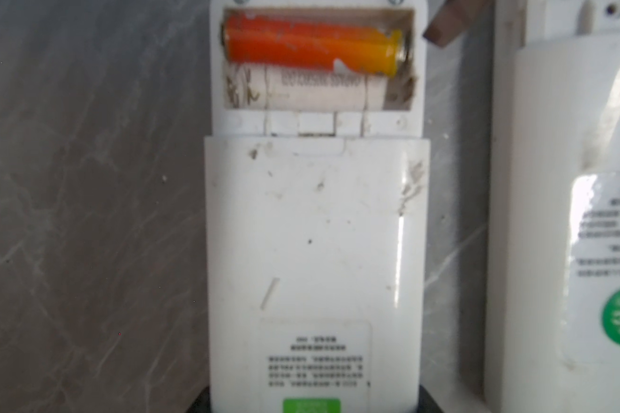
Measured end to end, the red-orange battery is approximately 44 mm.
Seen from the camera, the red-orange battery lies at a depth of 74 mm.
